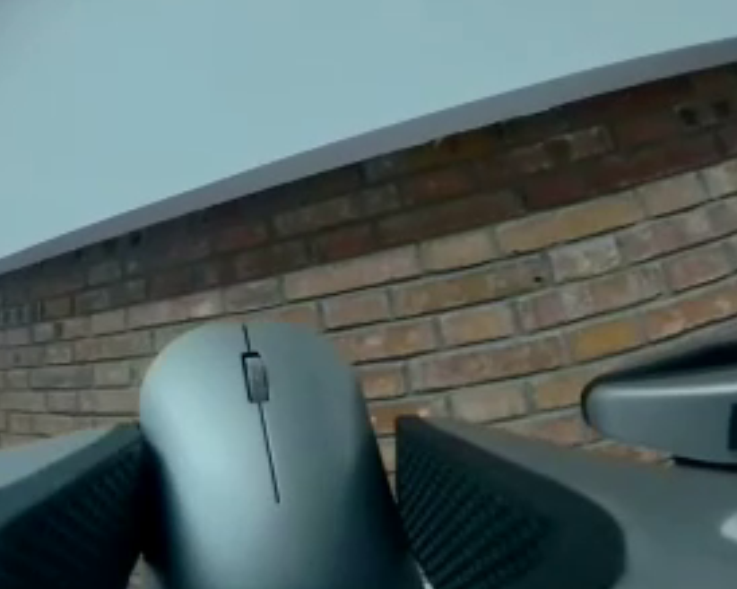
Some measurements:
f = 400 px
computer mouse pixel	(x=278, y=547)
